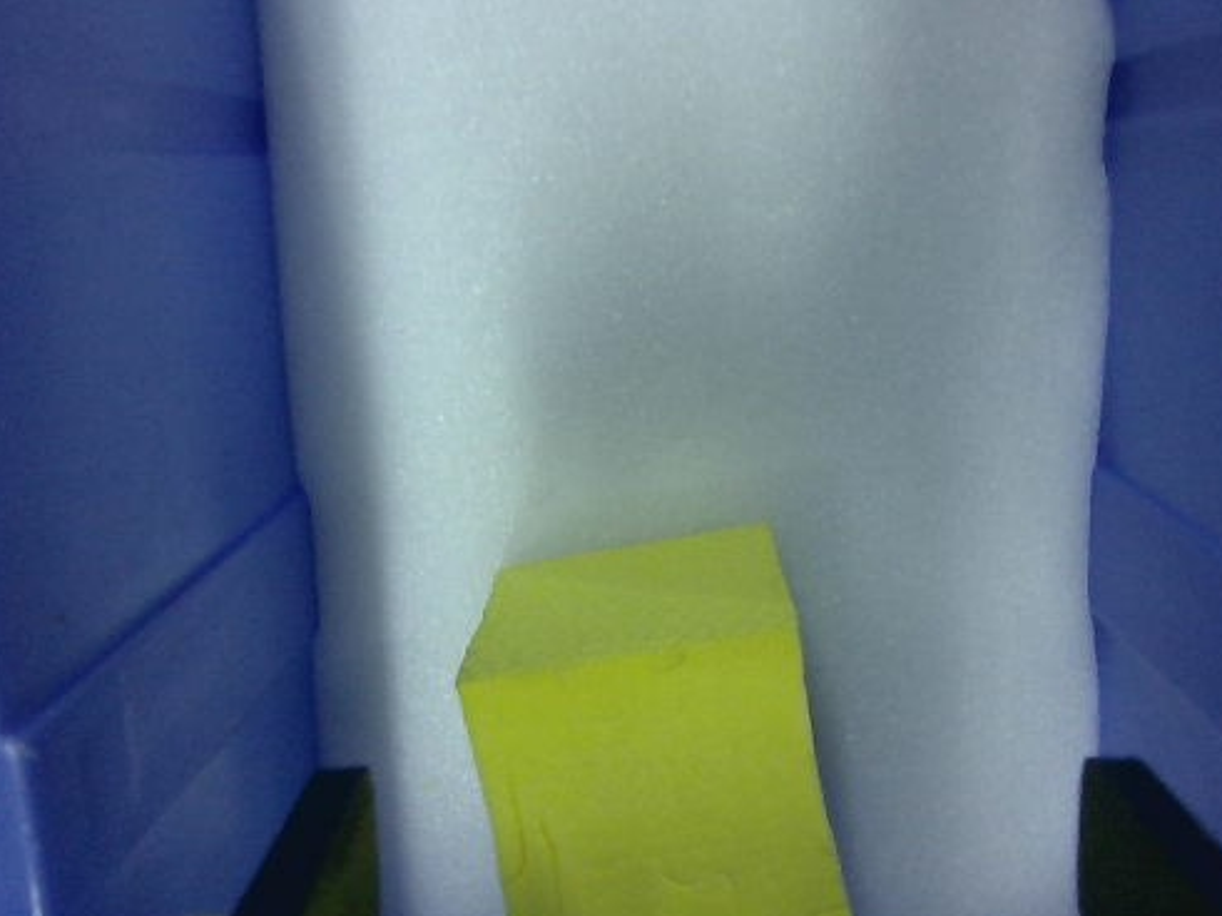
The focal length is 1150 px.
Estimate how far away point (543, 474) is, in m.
0.236
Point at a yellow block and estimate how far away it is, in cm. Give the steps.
Location: (658, 762)
Endpoints: (487, 803), (812, 742)
Apparent size = √((812 − 487)² + (803 − 742)²) = 331 px
Real size ≈ 5.4 cm
Depth = focal length × real size ÷ apparent size = 1150 × 5.4 ÷ 331 = 18.8 cm
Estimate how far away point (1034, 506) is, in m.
0.233
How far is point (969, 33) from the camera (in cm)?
21.9
